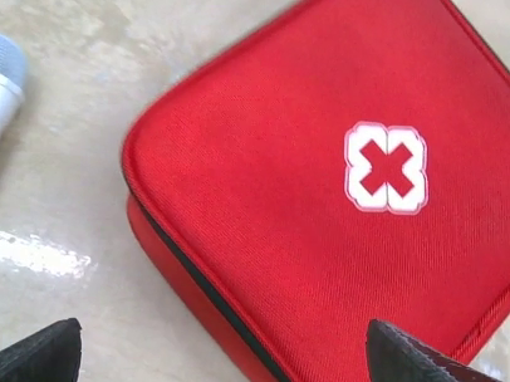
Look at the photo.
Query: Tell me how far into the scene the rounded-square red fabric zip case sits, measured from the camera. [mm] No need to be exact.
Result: 280 mm
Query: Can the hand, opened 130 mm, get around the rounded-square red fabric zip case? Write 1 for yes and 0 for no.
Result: 0
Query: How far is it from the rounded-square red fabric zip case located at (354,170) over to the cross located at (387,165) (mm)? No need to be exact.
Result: 22 mm
